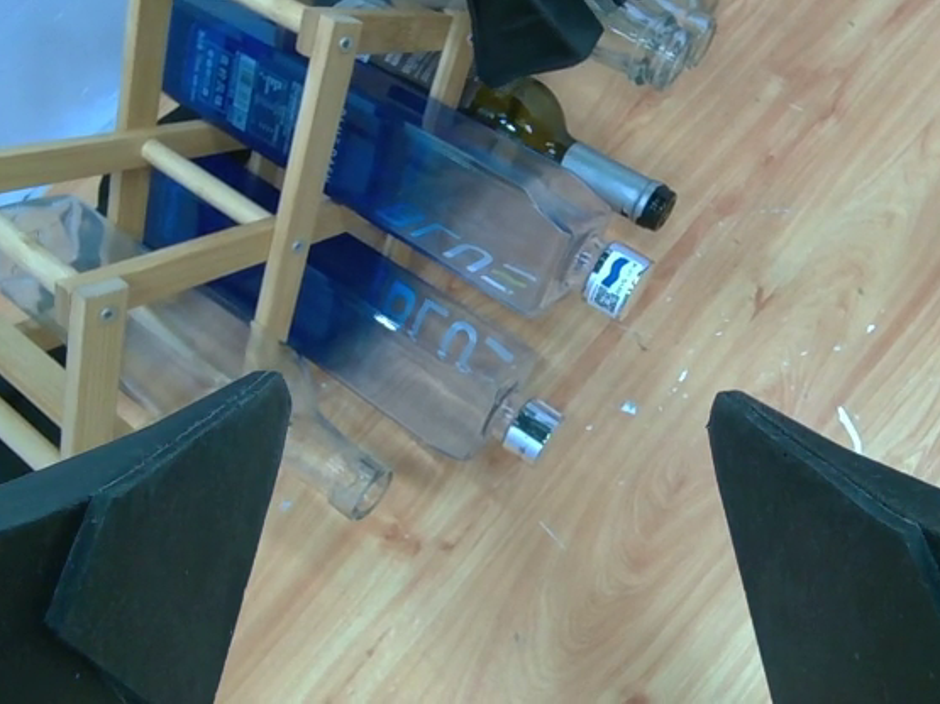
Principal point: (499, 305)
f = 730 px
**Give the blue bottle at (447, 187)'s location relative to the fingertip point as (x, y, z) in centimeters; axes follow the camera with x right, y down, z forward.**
(-2.5, -7.7, 21.2)

